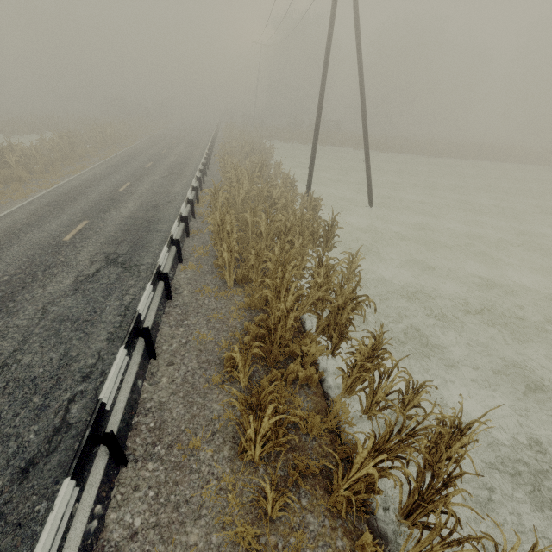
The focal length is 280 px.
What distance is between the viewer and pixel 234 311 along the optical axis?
7.26m

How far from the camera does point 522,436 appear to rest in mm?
5441

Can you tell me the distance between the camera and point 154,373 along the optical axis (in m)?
5.50

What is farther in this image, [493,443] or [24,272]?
[24,272]

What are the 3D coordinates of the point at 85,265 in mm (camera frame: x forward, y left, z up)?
(8258, 5690, 323)

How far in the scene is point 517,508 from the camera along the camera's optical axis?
4426 mm

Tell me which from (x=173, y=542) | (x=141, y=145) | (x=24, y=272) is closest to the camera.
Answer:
(x=173, y=542)

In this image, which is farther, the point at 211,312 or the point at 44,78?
the point at 44,78

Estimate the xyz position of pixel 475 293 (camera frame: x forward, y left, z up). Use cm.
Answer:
(977, -706, -63)

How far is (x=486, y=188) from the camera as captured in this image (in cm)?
2297

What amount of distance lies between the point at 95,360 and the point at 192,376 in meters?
1.94

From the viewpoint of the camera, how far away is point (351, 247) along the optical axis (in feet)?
40.2

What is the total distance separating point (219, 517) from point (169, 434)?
58.8 inches

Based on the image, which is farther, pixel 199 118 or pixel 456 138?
pixel 199 118

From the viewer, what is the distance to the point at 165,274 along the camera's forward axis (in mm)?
7004

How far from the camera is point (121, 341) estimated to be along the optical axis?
594 cm

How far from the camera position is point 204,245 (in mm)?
10359

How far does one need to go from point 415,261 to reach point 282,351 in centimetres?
844

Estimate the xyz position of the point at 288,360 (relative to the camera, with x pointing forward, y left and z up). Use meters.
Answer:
(6.04, -0.27, -1.84)

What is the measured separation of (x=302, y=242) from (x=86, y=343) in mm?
6317

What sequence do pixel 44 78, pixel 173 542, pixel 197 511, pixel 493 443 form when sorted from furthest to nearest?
1. pixel 44 78
2. pixel 493 443
3. pixel 197 511
4. pixel 173 542
